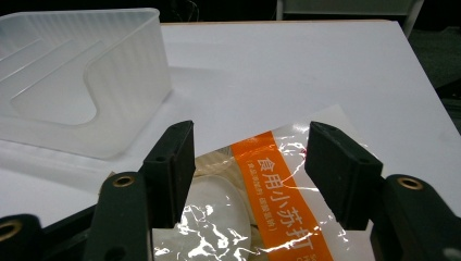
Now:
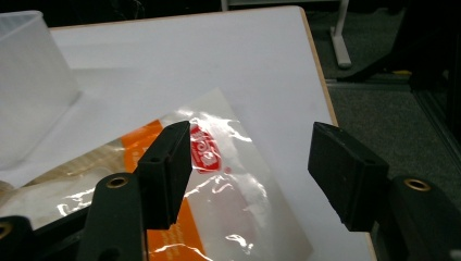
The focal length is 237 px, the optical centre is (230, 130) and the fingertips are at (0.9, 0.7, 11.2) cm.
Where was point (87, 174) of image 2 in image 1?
[201, 181]
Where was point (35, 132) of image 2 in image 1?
[136, 126]
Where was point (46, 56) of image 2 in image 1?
[155, 52]
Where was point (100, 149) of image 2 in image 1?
[210, 155]
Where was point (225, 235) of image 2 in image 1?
out of view
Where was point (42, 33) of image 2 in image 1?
[157, 30]
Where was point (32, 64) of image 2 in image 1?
[145, 60]
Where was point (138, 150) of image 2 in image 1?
[253, 162]
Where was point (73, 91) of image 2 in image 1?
[167, 89]
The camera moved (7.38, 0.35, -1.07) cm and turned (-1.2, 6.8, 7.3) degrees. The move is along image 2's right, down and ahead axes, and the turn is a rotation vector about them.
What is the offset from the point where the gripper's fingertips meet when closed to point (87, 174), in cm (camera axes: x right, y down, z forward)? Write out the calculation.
Same point in image 1: (201, 181)
Lens distortion: small
With the camera's turn undone = (201, 181) rotated by (1.2, -6.8, -7.3) degrees = (179, 182)
Disparity in x = 179 − 87 = 92 px
Pixels from centre = 179 − 230 = -51 px
Depth = (focal length × move right − pixels from centre × move ahead) ÷ disparity = (237 × 7.38 − (-51) × (-1.07)) ÷ 92 = (1749.06 − 54.57) ÷ 92 = 1694.49 ÷ 92 = 18.4 cm
Right of the camera = (x − centre x) × depth ÷ focal length = (87 − 230) × 18.4 ÷ 237 = -11.1 cm
Down from the camera = (y − centre y) × depth ÷ focal length = (174 − 130) × 18.4 ÷ 237 = 3.4 cm
From the fingertips = (right, down, depth) − fingertips = (-11.1, 3.4, 18.4) − (0.9, 0.7, 11.2) = (-12.0, 2.7, 7.2) cm
Would the fingertips close on that exact spot? no
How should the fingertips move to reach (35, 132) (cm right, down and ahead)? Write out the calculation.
Same point in image 1: (136, 126)
Lens distortion: small
With the camera's turn undone = (136, 126) rotated by (1.2, -6.8, -7.3) degrees = (102, 135)
Disparity in x = 102 − 35 = 67 px
Pixels from centre = 102 − 230 = -128 px
Depth = (focal length × move right − pixels from centre × move ahead) ÷ disparity = (237 × 7.38 − (-128) × (-1.07)) ÷ 67 = (1749.06 − 136.96) ÷ 67 = 1612.1 ÷ 67 = 24.1 cm
Right of the camera ≈ -20.0 cm
Down from the camera ≈ 0.2 cm
From the fingertips = (right, down, depth) − fingertips = (-20.0, 0.2, 24.1) − (0.9, 0.7, 11.2) = (-20.9, -0.5, 12.9) cm
Would the fingertips close on that exact spot? no
